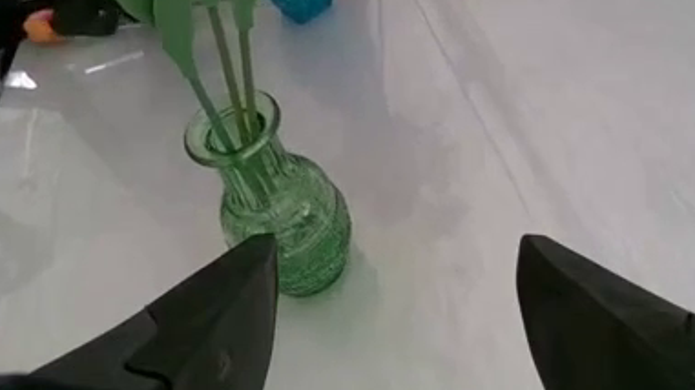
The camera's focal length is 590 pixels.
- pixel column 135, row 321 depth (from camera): 7 centimetres
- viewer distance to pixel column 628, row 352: 7 centimetres
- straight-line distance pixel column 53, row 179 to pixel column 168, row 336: 51 centimetres
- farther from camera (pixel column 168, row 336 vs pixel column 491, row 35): pixel column 491, row 35
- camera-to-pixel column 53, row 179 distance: 52 centimetres
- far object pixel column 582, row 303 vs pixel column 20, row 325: pixel column 20, row 325
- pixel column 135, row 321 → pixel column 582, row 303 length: 6 centimetres
